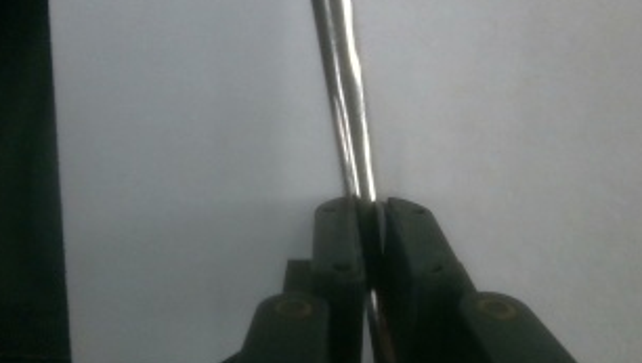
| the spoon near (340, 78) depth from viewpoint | 4.1in |
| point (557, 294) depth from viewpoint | 4.4in |
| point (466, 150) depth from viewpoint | 4.3in |
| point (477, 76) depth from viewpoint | 4.2in |
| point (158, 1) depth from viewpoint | 4.1in |
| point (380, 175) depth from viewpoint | 4.3in |
